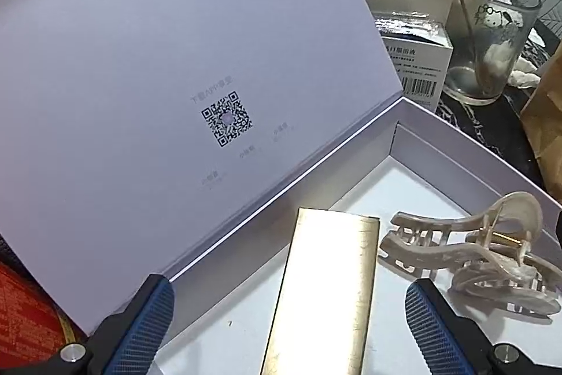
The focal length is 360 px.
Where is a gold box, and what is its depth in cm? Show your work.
Location: (320, 308)
Edge pixels: (276, 302), (369, 316)
Size in pixels = sqrt((369 - 276)^2 + (316 - 302)^2) = 94 px
Actual size: about 4.4 cm
Distance = focal length * actual size / size in pixels = 360 * 4.4 / 94 = 16.9 cm
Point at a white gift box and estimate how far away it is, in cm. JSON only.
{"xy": [473, 166], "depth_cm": 19.6}
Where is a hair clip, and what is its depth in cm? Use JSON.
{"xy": [479, 256], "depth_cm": 15.6}
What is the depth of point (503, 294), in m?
0.17
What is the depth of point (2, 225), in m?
0.11
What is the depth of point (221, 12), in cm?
14.5
